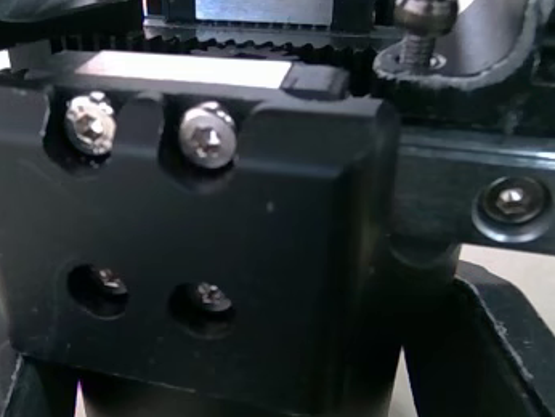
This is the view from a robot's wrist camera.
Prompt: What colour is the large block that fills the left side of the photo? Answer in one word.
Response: Black

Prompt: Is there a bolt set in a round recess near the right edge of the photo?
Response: Yes, there is.

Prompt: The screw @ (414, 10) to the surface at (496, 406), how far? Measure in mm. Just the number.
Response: 40

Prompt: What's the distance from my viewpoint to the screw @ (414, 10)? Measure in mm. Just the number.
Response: 63

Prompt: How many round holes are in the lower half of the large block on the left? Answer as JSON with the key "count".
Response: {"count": 2}

